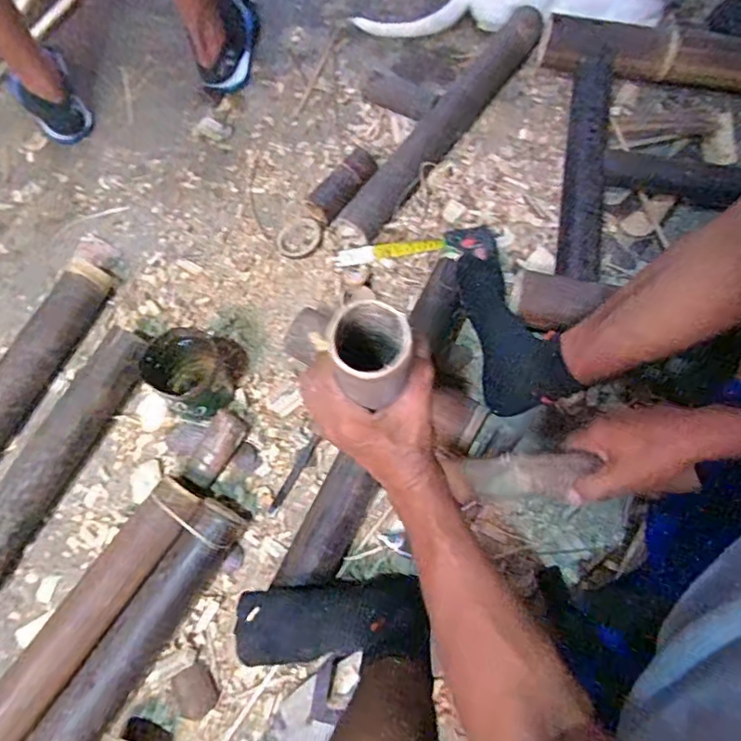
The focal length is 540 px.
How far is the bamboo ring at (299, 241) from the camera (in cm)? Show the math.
Edges: (276, 238), (322, 238)
True span ≈ 7.7 cm
Span in pixels = 322 - 276 = 46 px
Depth = focal length * true span / span in pixels = 540 * 7.7 / 46 = 90.4 cm
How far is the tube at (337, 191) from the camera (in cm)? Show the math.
Edges: (369, 153), (313, 216)
True span ≈ 14.3 cm
Span in pixels = sqrt((369 - 313)^2 + (216 - 153)^2) = 84 px
Depth = focal length * true span / span in pixels = 540 * 14.3 / 84 = 91.9 cm
